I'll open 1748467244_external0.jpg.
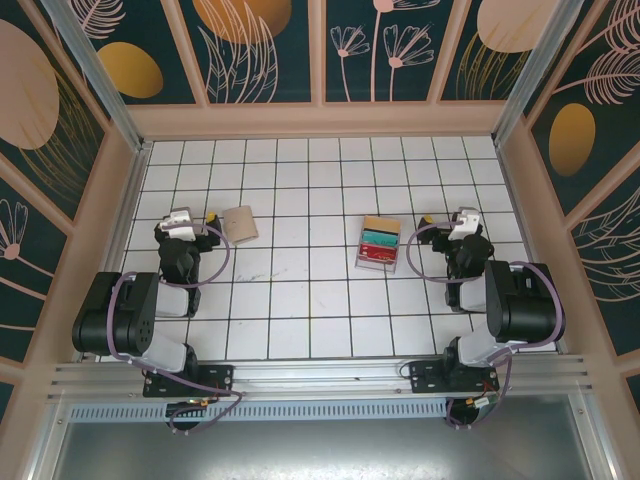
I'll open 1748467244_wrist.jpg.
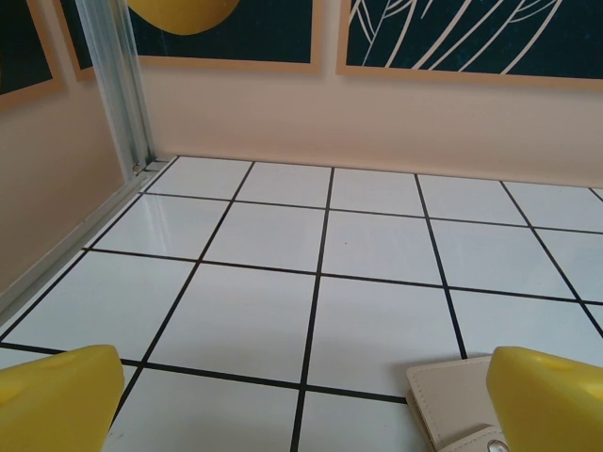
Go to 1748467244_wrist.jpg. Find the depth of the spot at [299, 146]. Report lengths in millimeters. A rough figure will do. 492
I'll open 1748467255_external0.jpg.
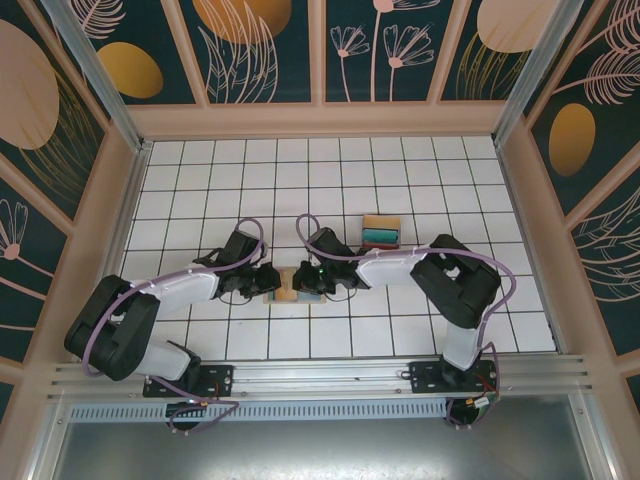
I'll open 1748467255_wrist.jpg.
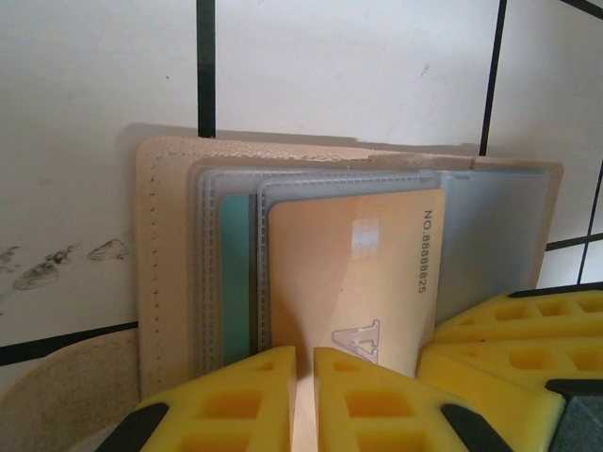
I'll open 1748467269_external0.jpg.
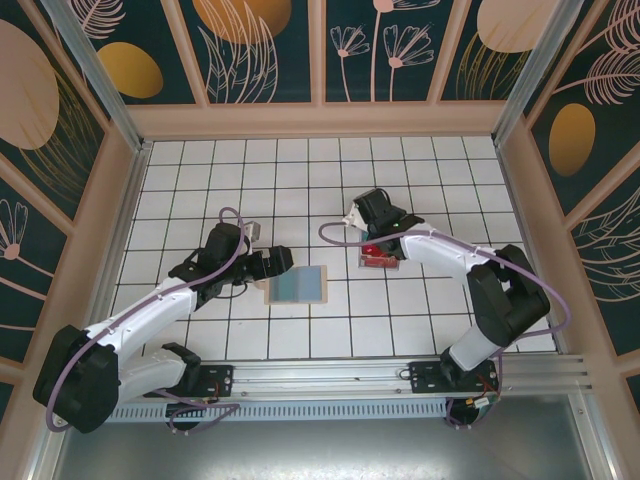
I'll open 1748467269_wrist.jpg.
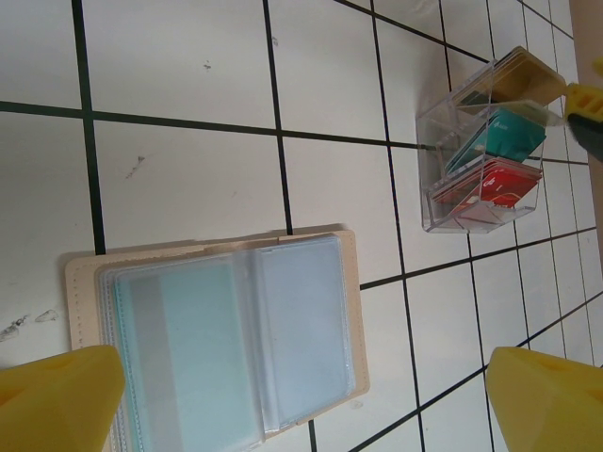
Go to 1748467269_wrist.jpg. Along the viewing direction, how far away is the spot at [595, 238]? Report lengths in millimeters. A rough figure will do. 566
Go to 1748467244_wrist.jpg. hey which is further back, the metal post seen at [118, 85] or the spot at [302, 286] metal post seen at [118, 85]
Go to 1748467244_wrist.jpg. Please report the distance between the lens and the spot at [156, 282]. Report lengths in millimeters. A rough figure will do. 288
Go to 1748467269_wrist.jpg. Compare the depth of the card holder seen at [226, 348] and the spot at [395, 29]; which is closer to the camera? card holder seen at [226, 348]
